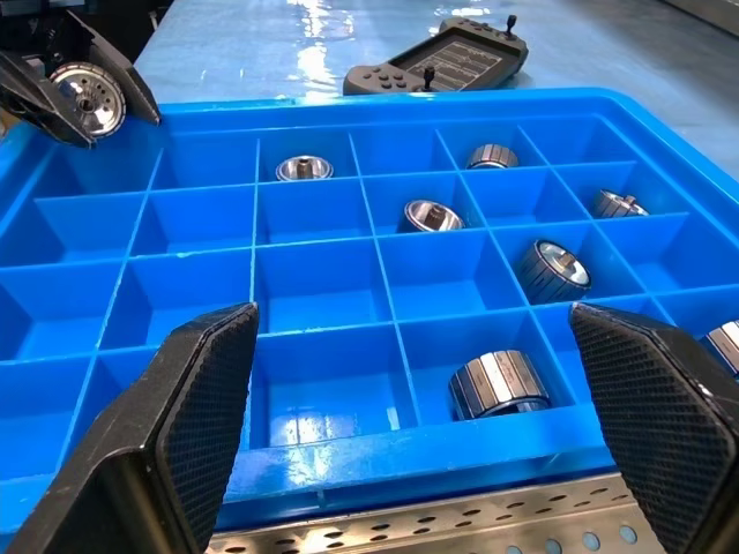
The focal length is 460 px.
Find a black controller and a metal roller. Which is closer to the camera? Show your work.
Black controller: at (470, 57), depth ≈ 40.0 cm
Metal roller: at (499, 383), depth ≈ 16.1 cm
Depths: 16.1 < 40.0
Closer to the camera: metal roller
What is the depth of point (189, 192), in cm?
22.6
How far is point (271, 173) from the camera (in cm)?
27.1
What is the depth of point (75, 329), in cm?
20.5
